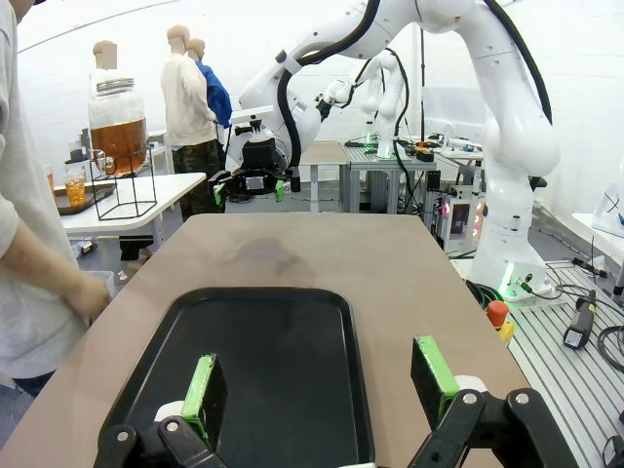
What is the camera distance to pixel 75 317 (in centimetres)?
49.3

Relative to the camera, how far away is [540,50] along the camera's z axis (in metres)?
2.428

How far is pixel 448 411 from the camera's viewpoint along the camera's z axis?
91 millimetres

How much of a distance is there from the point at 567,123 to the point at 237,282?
3109mm

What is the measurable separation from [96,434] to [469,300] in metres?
0.541

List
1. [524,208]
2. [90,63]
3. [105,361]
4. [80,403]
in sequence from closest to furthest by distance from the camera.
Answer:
1. [80,403]
2. [105,361]
3. [524,208]
4. [90,63]

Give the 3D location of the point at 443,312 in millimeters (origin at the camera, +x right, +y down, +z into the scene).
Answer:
(181, 86, 492)

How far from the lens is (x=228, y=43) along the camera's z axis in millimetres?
3350

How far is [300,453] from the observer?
0.956ft

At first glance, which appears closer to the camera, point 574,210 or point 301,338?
point 301,338

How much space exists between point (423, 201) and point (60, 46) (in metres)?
4.142

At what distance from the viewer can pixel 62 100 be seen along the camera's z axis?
298.1cm

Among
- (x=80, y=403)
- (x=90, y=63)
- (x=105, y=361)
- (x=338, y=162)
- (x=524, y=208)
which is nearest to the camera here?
(x=80, y=403)

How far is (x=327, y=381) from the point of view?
0.376 metres

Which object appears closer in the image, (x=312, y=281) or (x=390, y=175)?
(x=312, y=281)

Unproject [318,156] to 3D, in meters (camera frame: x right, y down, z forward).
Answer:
(-0.012, -0.676, 2.372)

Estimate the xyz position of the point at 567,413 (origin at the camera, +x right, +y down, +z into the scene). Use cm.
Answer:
(39.0, 25.1, 41.4)

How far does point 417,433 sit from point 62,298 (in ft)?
1.803

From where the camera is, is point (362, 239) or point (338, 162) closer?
point (362, 239)

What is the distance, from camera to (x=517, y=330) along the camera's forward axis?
0.624 meters

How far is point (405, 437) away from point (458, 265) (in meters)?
0.651

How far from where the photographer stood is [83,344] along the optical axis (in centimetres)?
40.7

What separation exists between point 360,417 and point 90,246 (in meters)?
2.966
